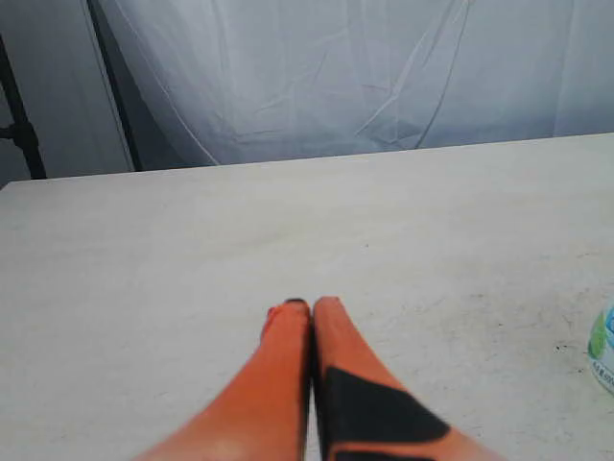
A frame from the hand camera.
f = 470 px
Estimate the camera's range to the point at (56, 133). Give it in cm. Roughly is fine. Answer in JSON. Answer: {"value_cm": 94}
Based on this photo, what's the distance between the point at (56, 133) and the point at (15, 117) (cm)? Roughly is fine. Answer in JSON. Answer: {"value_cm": 22}
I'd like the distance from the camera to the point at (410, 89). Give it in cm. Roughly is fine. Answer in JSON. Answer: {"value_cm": 72}
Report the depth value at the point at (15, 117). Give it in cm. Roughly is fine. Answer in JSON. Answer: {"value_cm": 72}
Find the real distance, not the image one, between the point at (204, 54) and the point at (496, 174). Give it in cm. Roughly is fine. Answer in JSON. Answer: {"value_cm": 44}
